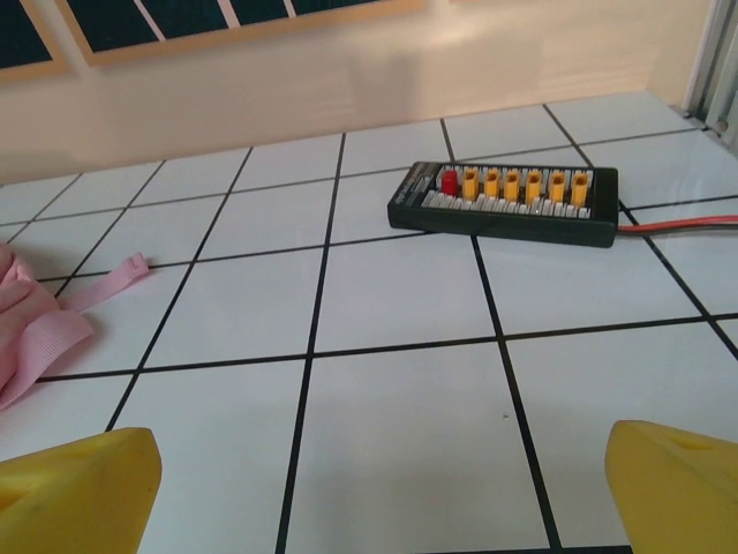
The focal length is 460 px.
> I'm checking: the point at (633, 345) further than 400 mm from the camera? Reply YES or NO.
NO
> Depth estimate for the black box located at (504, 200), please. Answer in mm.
It's about 295 mm away.
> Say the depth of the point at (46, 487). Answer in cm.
Estimated at 7 cm.
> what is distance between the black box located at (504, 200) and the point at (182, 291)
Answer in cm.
Straight line: 22 cm.
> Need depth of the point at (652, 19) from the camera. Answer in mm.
Its depth is about 398 mm.
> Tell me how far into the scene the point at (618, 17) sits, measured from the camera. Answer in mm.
Somewhere near 398 mm.
